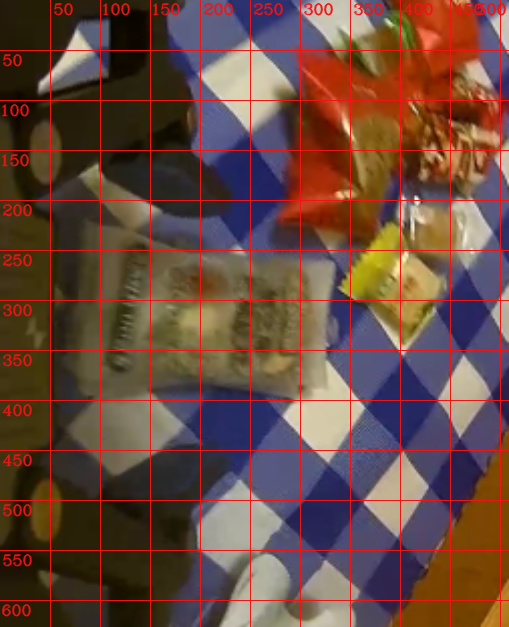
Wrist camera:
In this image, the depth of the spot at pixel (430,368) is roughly 0.258 meters.
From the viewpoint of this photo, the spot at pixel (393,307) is 0.234 meters away.
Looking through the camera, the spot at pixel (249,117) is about 0.213 meters away.
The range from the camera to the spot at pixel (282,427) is 0.219 meters.
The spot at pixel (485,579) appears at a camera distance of 0.213 meters.
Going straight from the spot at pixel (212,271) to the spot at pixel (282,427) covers 0.069 meters.
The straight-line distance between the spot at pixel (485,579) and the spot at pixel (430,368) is 0.094 meters.
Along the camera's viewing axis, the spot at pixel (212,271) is 0.181 meters out.
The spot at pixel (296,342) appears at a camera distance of 0.196 meters.
